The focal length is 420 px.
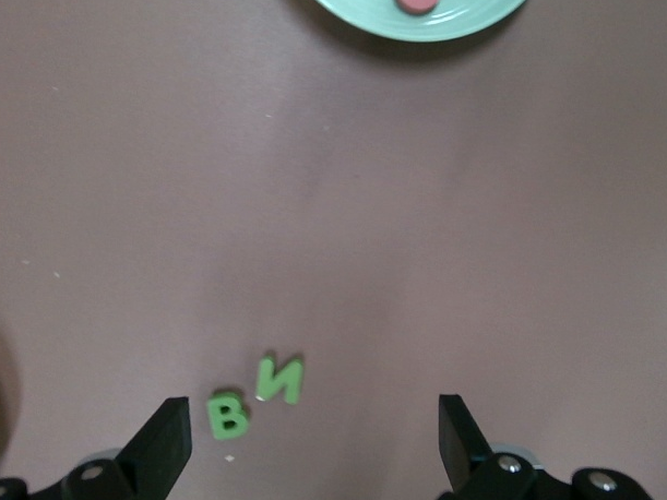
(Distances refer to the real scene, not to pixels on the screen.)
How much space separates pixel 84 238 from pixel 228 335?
0.375 ft

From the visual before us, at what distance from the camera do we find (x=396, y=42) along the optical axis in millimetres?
279

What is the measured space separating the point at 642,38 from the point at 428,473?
1.180 ft

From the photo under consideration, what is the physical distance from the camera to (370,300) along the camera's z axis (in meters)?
0.303

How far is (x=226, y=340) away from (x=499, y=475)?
230mm

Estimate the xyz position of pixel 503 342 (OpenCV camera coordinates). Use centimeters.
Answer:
(13.0, 7.0, 31.8)

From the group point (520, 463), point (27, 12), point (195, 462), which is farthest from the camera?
point (195, 462)

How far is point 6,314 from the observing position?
28.2 cm

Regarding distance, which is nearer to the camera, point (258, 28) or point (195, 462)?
point (258, 28)

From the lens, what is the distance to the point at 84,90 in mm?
267

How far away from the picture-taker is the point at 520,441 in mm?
333

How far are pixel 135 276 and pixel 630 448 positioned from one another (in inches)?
16.24

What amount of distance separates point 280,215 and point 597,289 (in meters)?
0.248

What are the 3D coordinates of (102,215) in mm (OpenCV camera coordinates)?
(-152, -23, 279)

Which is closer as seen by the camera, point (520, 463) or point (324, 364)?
point (520, 463)

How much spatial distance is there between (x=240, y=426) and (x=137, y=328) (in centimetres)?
10.0

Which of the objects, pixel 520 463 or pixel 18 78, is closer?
pixel 520 463

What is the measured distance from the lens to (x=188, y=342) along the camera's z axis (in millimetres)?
296

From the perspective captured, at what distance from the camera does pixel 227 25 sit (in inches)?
10.59

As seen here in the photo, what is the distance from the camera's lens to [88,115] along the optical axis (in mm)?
269

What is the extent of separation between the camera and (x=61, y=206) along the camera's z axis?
0.904ft

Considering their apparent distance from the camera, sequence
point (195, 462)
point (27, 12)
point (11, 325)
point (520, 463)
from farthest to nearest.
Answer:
point (195, 462) > point (11, 325) > point (27, 12) > point (520, 463)

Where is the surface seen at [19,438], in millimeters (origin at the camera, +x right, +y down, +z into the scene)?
(-218, 130, 295)
